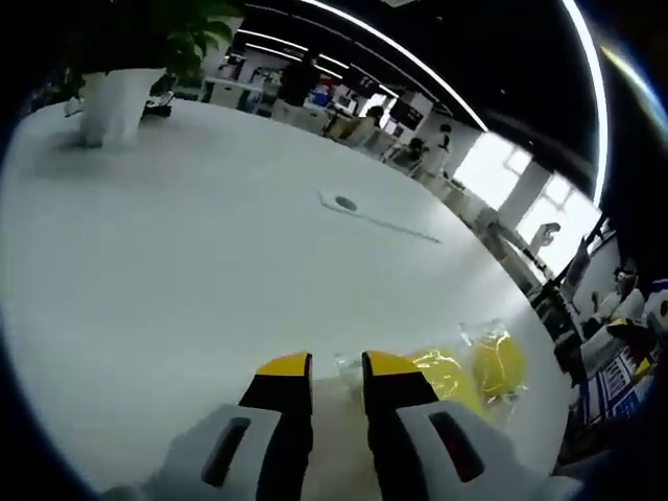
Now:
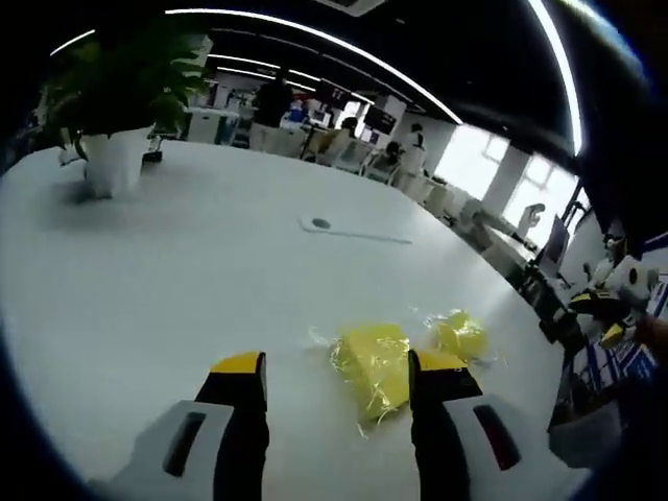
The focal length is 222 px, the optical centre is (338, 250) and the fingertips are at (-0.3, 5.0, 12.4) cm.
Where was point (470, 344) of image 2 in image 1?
[512, 373]
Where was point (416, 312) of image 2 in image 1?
[441, 319]
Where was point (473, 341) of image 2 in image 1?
[514, 370]
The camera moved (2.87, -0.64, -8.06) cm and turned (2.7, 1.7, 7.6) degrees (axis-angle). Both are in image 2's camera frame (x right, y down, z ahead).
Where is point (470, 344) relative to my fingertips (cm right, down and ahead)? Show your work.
Match in image 1: (512, 373)
Lens distortion: too large to triangulate
Depth ~ 24.4 cm
Right of the camera ~ 18.0 cm
Down from the camera ~ 12.9 cm
From the fingertips = (right, down, depth) - fingertips = (18.0, 12.9, 24.4) - (-0.3, 5.0, 12.4) = (18.3, 7.9, 12.0) cm
Would closing now pinch that exact spot? no
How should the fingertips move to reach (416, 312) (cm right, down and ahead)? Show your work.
Match in image 1: (441, 319)
Lens distortion: too large to triangulate
Depth ~ 32.7 cm
Right of the camera ~ 12.4 cm
Down from the camera ~ 9.7 cm
From the fingertips = (right, down, depth) - fingertips = (12.4, 9.7, 32.7) - (-0.3, 5.0, 12.4) = (12.7, 4.7, 20.3) cm
Would closing now pinch that exact spot? no
